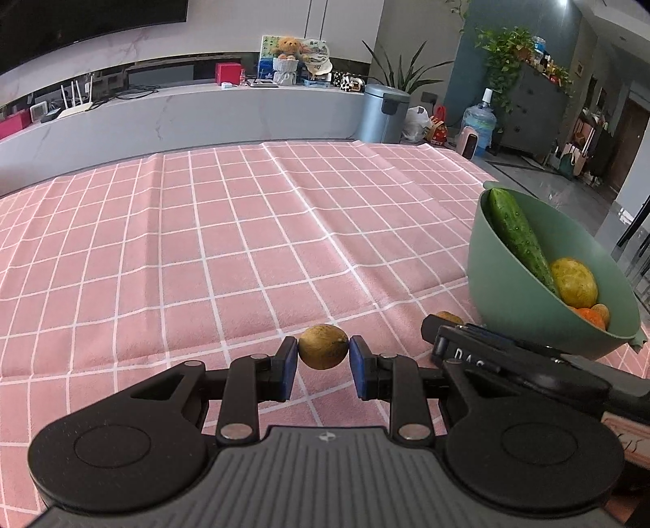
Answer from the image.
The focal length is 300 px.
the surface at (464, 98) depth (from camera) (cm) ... 209.1
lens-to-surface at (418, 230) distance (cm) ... 32.7
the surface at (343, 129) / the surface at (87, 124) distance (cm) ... 144.6
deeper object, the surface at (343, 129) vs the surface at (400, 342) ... surface at (343, 129)
